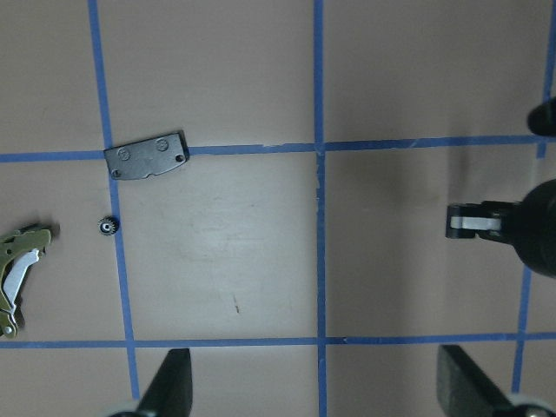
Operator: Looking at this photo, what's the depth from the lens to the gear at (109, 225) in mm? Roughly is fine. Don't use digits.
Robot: Four hundred sixty-nine millimetres.
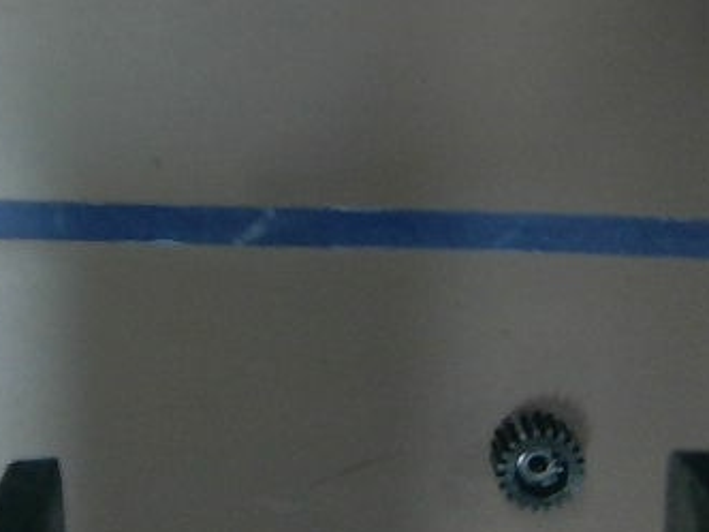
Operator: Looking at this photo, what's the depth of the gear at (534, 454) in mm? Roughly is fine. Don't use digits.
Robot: Two hundred forty-six millimetres.
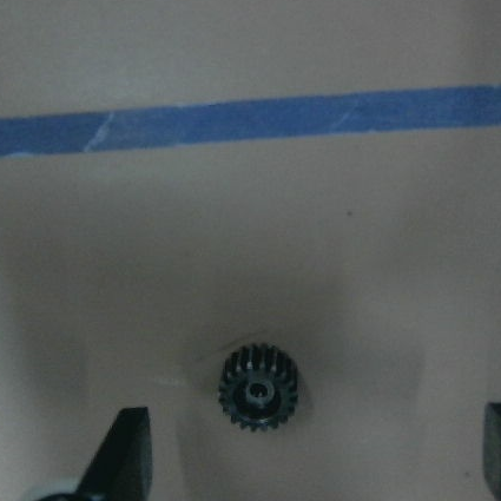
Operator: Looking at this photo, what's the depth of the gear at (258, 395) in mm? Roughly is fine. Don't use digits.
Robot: One hundred fifty-four millimetres.
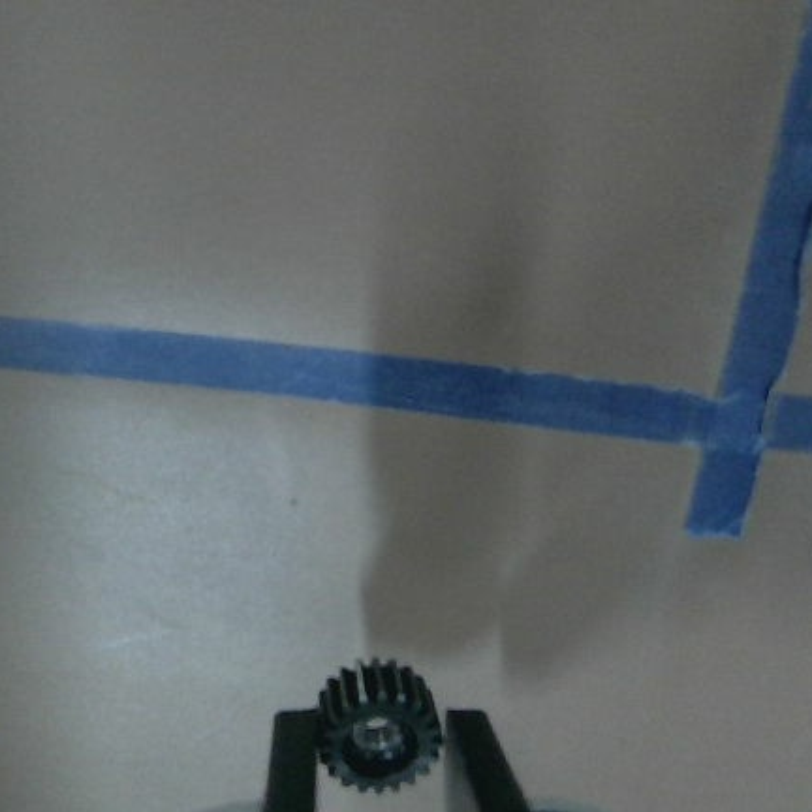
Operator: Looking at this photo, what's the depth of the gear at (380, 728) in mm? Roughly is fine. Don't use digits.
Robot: One hundred fifty-six millimetres.
